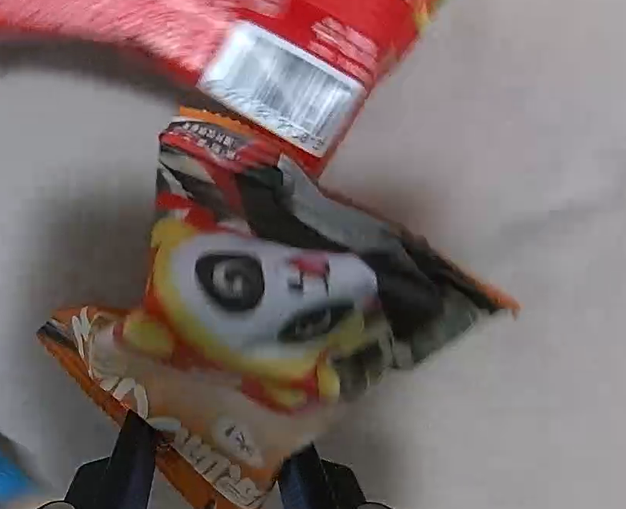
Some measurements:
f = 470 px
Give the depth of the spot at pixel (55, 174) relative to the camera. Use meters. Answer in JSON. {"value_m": 0.086}
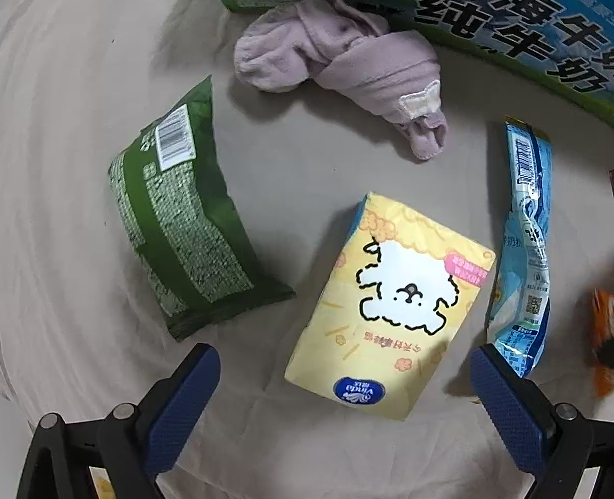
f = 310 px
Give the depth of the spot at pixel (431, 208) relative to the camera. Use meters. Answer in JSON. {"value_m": 0.202}
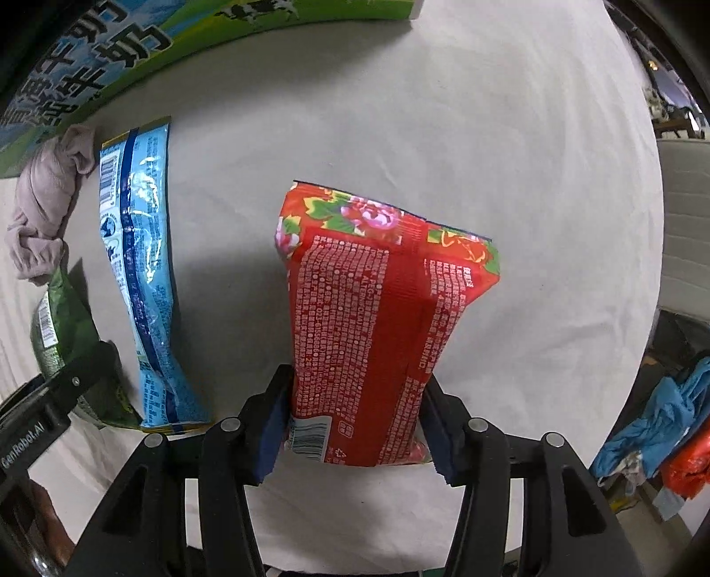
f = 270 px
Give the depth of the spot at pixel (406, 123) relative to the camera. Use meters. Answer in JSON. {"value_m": 0.102}
